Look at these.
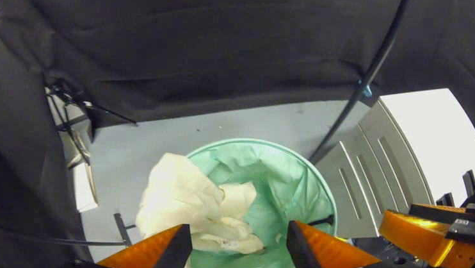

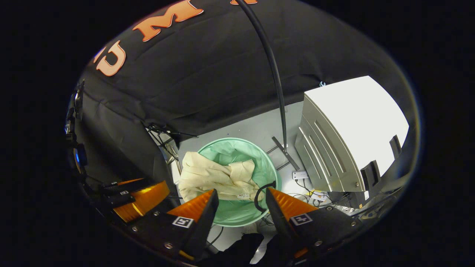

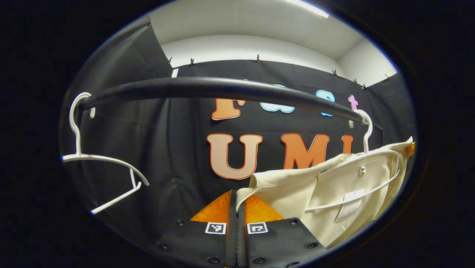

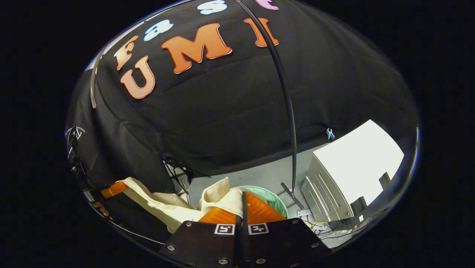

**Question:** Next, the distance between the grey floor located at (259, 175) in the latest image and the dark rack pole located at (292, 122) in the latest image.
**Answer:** 873mm

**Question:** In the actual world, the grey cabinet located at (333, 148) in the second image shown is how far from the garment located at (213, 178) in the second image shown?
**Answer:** 490mm

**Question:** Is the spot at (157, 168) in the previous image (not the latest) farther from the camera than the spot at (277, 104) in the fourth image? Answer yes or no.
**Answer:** no

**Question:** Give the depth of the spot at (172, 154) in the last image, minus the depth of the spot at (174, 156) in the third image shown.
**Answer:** 346mm

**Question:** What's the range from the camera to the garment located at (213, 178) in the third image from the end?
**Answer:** 480mm

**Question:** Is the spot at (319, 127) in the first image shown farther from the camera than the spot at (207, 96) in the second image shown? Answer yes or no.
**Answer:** yes

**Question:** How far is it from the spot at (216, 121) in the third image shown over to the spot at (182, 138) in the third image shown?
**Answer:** 247mm

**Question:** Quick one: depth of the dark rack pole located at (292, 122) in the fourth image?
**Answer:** 356mm

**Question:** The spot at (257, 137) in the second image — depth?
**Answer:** 977mm

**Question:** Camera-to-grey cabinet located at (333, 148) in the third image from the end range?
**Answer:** 293mm

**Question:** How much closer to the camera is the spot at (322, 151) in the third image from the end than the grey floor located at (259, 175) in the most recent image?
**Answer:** 695mm

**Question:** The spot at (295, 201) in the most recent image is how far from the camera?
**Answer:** 749mm

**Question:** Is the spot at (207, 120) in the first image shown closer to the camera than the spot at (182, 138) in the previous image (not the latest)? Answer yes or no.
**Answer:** no

